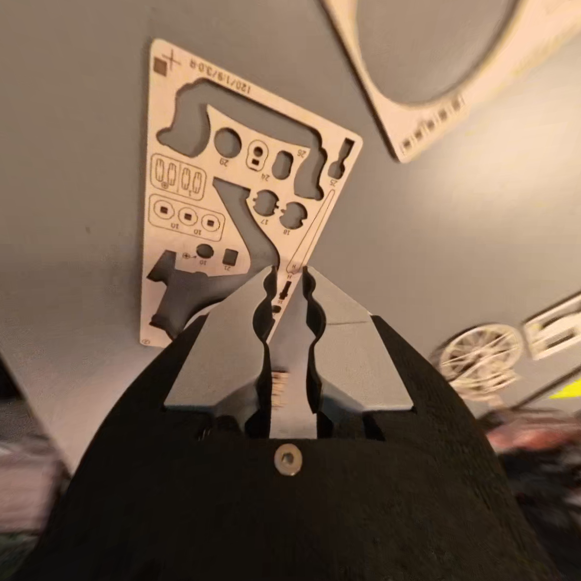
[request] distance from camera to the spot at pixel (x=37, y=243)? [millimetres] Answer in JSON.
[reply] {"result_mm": 124}
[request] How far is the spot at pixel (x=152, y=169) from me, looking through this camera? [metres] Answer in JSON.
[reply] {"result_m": 0.110}
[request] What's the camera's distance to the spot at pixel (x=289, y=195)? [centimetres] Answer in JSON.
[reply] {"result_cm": 12.5}
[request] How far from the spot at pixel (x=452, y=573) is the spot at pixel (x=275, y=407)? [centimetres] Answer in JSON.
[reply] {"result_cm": 24.7}
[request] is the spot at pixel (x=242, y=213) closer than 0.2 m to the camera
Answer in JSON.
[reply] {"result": true}
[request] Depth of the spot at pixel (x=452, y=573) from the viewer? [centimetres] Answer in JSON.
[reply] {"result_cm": 3.7}
